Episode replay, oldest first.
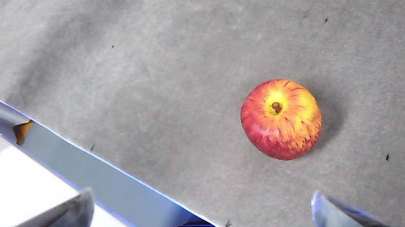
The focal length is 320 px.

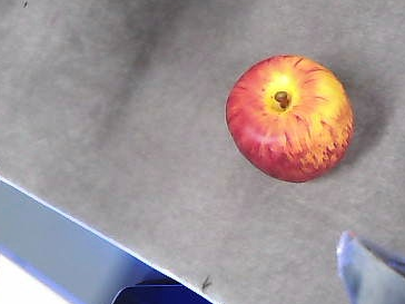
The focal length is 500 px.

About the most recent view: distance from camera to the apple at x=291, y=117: 0.272 meters
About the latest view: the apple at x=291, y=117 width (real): 0.066 meters
